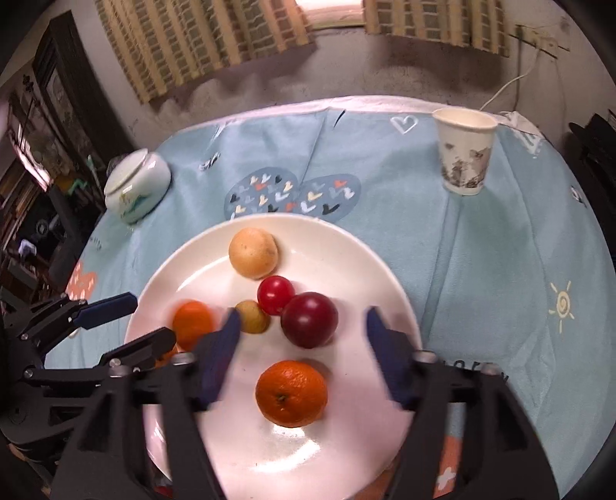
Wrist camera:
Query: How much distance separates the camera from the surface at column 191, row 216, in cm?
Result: Roughly 29.0 cm
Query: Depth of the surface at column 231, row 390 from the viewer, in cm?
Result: Roughly 15.8 cm
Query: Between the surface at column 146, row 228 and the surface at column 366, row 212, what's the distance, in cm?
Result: Roughly 31.9 cm
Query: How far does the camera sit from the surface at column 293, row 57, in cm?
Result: Roughly 64.4 cm
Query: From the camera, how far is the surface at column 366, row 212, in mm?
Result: Roughly 228 mm
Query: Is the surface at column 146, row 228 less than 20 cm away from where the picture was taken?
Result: Nope
